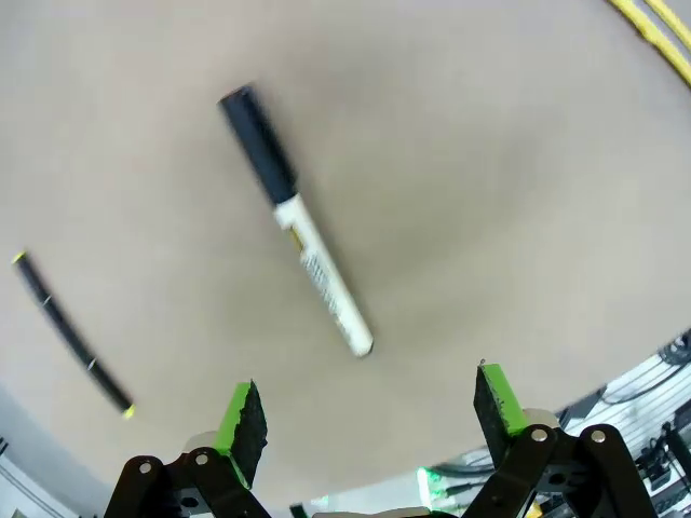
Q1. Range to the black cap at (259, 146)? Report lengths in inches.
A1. The camera sees the black cap at (259, 146) at a depth of 5.9 in.

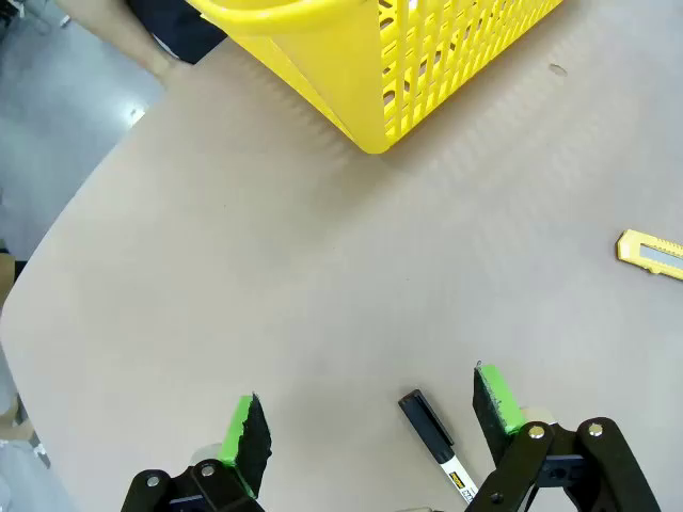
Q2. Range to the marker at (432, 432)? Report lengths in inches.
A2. The camera sees the marker at (432, 432) at a depth of 8.5 in.

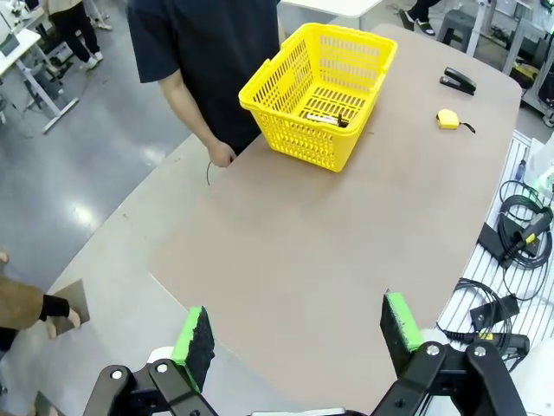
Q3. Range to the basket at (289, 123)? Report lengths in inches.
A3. The camera sees the basket at (289, 123) at a depth of 24.0 in.

